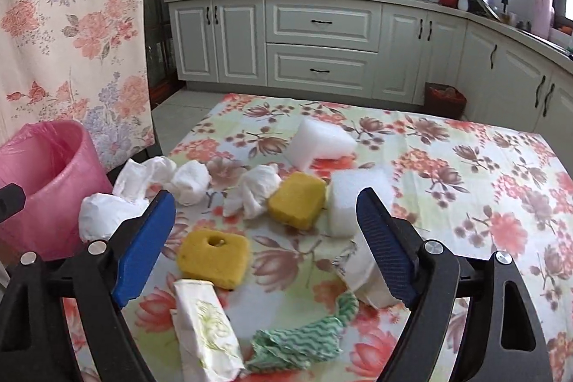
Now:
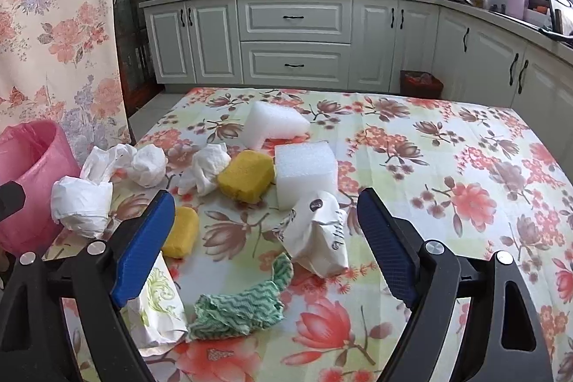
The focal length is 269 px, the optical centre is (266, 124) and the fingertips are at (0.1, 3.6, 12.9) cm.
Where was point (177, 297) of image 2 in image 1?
[232, 333]
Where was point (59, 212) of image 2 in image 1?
[90, 233]
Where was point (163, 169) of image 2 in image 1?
[206, 187]
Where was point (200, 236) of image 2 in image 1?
[249, 264]
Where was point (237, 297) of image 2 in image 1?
[299, 334]
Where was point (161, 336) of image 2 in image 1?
[219, 376]
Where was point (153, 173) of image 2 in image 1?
[196, 192]
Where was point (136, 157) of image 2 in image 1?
[177, 174]
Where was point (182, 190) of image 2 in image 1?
[227, 211]
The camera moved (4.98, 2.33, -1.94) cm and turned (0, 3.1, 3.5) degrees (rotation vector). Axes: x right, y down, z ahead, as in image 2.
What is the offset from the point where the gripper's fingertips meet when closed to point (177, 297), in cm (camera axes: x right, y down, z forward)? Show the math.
In image 1: (232, 333)
Lens distortion: too large to triangulate
Estimated depth ~ 18.5 cm
Right of the camera ~ -7.6 cm
Down from the camera ~ 14.8 cm
From the fingertips = (right, down, depth) - fingertips = (-7.6, 14.8, 18.5) - (0.1, 3.6, 12.9) = (-7.7, 11.2, 5.6) cm
Between the fingers? no
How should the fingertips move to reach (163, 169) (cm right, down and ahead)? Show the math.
In image 1: (206, 187)
Lens distortion: too large to triangulate
Estimated depth ~ 33.1 cm
Right of the camera ~ -13.6 cm
Down from the camera ~ 5.9 cm
From the fingertips = (right, down, depth) - fingertips = (-13.6, 5.9, 33.1) - (0.1, 3.6, 12.9) = (-13.7, 2.3, 20.2) cm
Between the fingers? no
